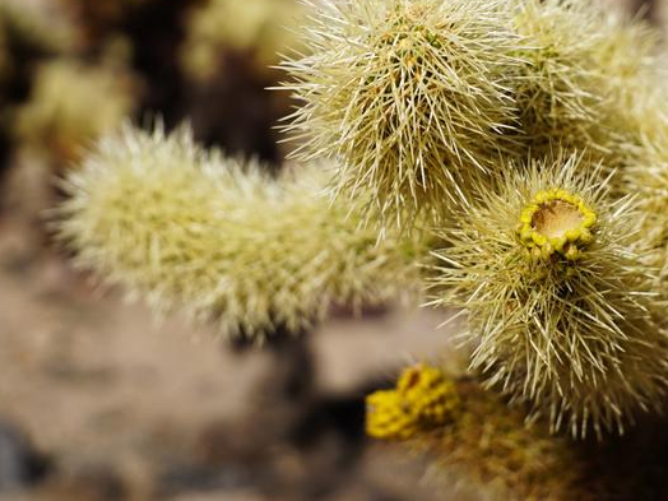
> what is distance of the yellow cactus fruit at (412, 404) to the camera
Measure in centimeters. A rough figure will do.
25 cm.
